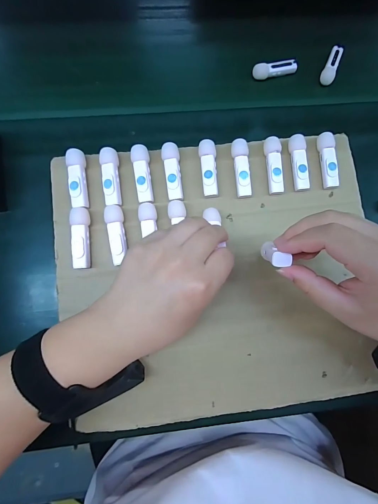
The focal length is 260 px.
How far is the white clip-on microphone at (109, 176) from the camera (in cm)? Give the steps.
Opposite edges: (108, 147), (112, 205)
Physical span across the view ≈ 6.4 cm
Apparent span = √((112 − 108)² + (205 − 147)²) = 58 px
Distance from the camera = focal length × physical span / apparent span = 260 × 6.4 / 58 = 28.7 cm
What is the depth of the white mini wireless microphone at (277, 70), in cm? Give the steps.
Opposite edges: (252, 72), (297, 66)
Physical span across the view ≈ 6.6 cm
Apparent span = √((297 − 252)² + (72 − 66)²) = 45 px
Distance from the camera = focal length × physical span / apparent span = 260 × 6.6 / 45 = 38.1 cm
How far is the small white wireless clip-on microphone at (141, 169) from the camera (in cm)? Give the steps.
Opposite edges: (138, 144), (144, 202)
Physical span across the view ≈ 6.5 cm
Apparent span = √((144 − 138)² + (202 − 144)²) = 58 px
Distance from the camera = focal length × physical span / apparent span = 260 × 6.5 / 58 = 29.1 cm
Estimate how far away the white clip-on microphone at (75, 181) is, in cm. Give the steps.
Opposite edges: (74, 148), (79, 207)
Physical span across the view ≈ 6.5 cm
Apparent span = √((79 − 74)² + (207 − 148)²) = 59 px
Distance from the camera = focal length × physical span / apparent span = 260 × 6.5 / 59 = 28.6 cm
